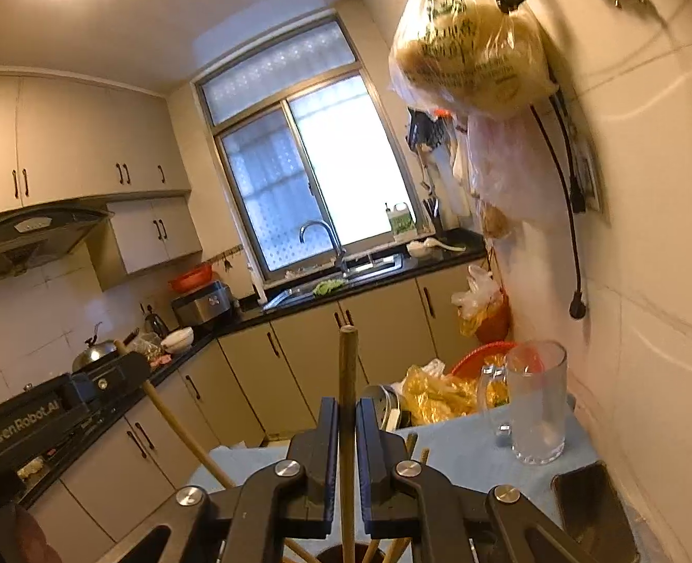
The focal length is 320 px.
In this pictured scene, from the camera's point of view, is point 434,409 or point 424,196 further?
point 424,196

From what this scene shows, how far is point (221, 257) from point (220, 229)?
0.196 metres

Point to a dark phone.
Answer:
[591,512]

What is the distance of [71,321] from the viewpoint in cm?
120.8

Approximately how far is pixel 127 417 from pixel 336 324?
1.011 m

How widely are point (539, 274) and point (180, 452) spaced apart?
4.852 feet

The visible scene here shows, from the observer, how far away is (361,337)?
58.10 inches

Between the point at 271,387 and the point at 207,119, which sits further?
the point at 207,119

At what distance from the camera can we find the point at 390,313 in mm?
1420

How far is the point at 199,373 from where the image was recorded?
140.4 centimetres

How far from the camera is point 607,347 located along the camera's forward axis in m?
0.411

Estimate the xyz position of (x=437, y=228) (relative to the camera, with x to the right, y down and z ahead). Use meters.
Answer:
(0.513, -0.305, 1.734)

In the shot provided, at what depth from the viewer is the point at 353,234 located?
6.722ft

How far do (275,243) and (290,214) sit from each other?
9.02 inches

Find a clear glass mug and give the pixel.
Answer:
[536, 402]

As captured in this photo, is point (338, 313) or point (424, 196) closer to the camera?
point (338, 313)

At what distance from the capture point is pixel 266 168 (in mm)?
2080

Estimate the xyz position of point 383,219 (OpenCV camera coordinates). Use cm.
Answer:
(23.5, -39.6, 199.1)

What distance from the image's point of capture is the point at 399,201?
1.945 meters
